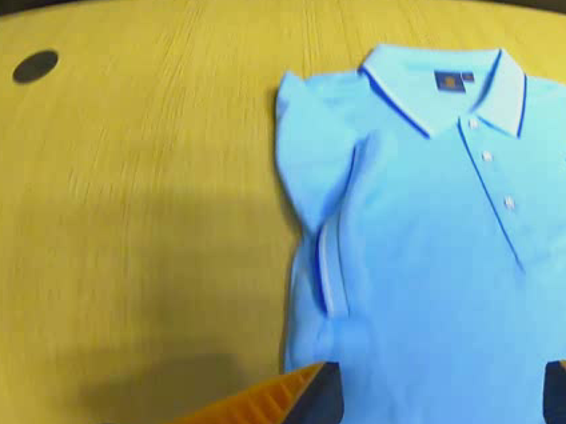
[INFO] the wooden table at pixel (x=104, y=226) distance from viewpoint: 289 millimetres
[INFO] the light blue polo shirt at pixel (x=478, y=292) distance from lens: 249 millimetres
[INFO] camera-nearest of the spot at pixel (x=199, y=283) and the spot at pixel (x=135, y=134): the spot at pixel (x=199, y=283)
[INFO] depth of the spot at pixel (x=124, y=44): 402 millimetres
